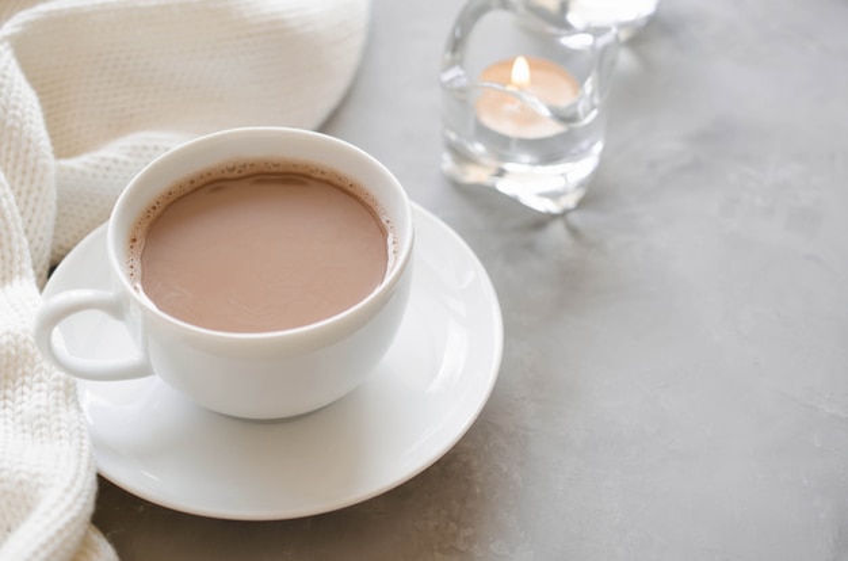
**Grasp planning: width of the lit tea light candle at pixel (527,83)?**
The lit tea light candle at pixel (527,83) measures 4.0 centimetres across.

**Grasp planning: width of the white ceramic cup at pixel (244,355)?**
The white ceramic cup at pixel (244,355) measures 11.3 centimetres across.

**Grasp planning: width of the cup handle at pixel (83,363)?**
The cup handle at pixel (83,363) measures 3.7 centimetres across.

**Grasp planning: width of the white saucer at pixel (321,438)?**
The white saucer at pixel (321,438) measures 12.9 centimetres across.

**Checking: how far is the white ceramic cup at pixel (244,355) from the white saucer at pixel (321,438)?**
The actual distance between the white ceramic cup at pixel (244,355) and the white saucer at pixel (321,438) is close to 5.0 centimetres.

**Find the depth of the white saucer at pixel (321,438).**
The distance from the camera to the white saucer at pixel (321,438) is 48.9 centimetres.

